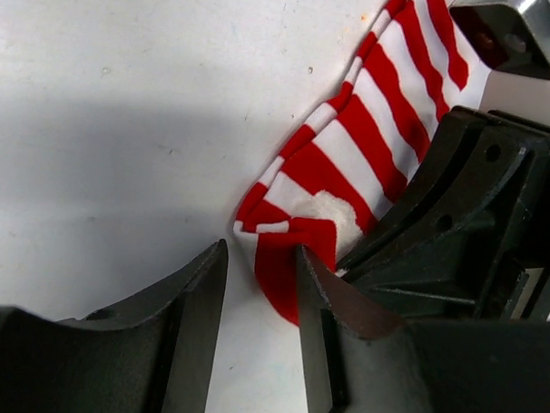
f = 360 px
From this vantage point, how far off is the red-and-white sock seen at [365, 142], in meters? Roughly 0.175 m
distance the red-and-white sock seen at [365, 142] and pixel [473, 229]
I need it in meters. Roughly 0.062 m
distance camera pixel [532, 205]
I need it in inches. Roughly 5.5 in
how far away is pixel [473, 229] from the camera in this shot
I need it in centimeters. Roughly 14.7 cm
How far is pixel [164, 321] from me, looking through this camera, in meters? Roughly 0.072 m
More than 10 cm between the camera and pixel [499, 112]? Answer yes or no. Yes
